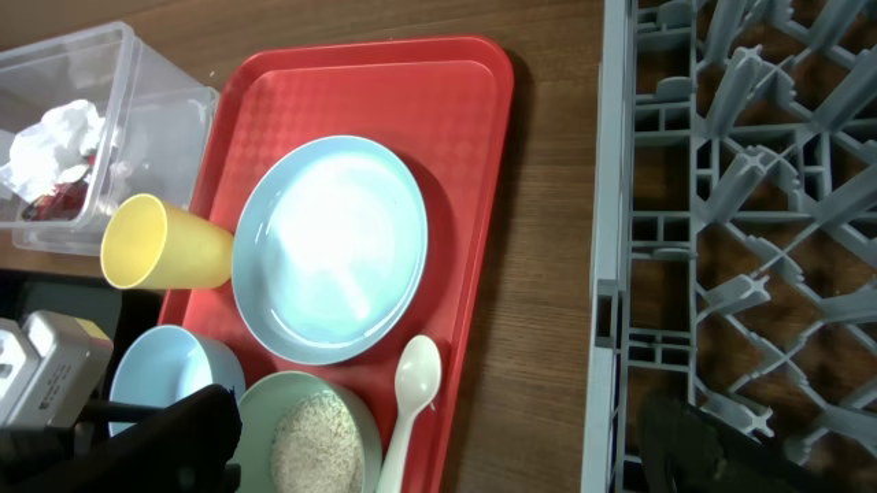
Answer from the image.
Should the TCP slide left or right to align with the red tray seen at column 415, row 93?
left
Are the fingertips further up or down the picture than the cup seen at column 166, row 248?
Down
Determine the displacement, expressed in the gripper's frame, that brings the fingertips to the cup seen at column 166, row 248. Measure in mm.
left 203, then down 69, then forward 229
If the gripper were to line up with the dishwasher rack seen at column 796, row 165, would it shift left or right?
right
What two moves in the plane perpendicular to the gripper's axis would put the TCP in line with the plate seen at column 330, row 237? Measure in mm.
left 88, then down 77
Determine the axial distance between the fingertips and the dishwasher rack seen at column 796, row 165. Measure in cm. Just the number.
17.1
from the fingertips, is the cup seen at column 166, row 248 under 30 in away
Yes
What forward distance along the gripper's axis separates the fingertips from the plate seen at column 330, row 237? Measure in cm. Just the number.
26.8
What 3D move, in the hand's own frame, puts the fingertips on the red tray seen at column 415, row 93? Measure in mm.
left 17, then up 32, then forward 319
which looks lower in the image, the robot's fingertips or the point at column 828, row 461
The point at column 828, row 461
